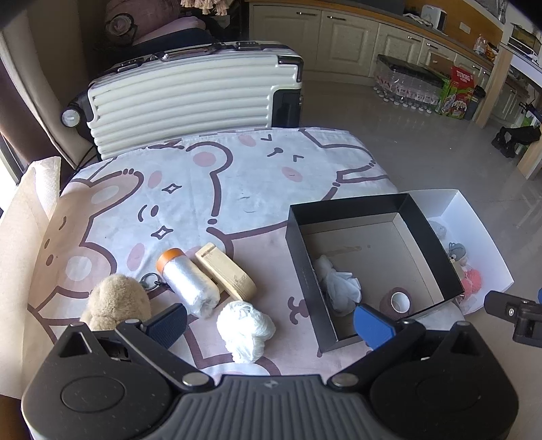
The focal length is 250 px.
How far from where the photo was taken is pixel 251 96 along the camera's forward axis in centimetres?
47.5

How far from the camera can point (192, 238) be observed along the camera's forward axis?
373 mm

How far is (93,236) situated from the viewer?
37.2 centimetres

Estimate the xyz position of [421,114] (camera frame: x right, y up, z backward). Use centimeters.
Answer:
(88.7, 78.1, -114.3)

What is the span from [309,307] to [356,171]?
12.40 inches

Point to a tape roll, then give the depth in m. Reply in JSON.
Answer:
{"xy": [398, 301], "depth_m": 0.305}

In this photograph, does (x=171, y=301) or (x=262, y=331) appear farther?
(x=171, y=301)

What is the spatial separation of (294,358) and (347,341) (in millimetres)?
72

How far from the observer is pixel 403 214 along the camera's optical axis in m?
0.375

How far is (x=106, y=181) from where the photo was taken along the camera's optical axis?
44.9 centimetres

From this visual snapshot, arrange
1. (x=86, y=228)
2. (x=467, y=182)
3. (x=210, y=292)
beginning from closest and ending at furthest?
(x=210, y=292), (x=86, y=228), (x=467, y=182)

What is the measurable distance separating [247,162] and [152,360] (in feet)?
1.501

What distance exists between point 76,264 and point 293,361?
0.382m

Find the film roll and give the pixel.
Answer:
[188,283]

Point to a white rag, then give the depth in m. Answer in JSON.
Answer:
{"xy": [339, 284], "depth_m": 0.283}

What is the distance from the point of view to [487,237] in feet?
1.598

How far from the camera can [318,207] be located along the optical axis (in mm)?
337

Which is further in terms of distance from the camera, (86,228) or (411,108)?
(411,108)

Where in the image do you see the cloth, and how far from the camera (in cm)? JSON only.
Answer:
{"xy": [237, 176], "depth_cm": 45.3}

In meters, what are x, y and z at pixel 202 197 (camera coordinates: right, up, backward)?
(-0.117, 0.085, -0.421)

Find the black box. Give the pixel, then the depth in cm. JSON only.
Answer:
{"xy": [373, 210], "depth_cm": 37.0}

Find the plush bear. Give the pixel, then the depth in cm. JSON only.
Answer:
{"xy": [115, 301], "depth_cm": 23.6}

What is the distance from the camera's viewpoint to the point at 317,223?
1.196 ft
